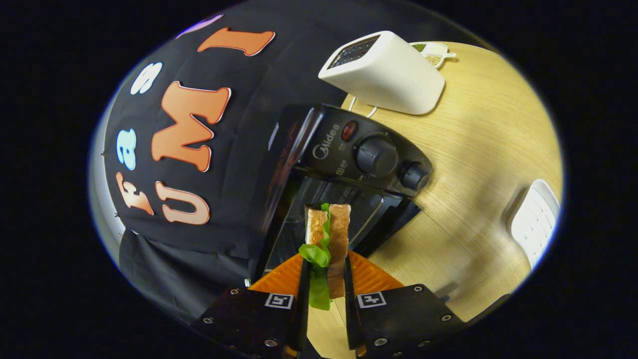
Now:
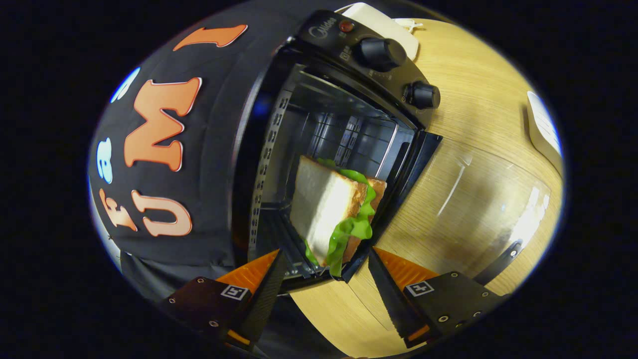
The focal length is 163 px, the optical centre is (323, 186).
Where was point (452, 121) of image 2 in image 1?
[441, 191]
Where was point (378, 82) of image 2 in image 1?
[367, 182]
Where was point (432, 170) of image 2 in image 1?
[409, 226]
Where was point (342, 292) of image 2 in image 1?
hidden
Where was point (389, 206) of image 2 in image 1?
[369, 245]
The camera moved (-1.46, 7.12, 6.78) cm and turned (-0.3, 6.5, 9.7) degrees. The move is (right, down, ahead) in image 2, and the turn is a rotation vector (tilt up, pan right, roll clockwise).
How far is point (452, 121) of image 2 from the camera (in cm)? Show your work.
Match in image 1: (441, 191)
Lens distortion: too large to triangulate
Estimated depth: about 13.6 cm
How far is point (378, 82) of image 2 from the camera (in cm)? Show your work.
Match in image 1: (367, 182)
Lens distortion: too large to triangulate
Estimated depth: about 8.2 cm
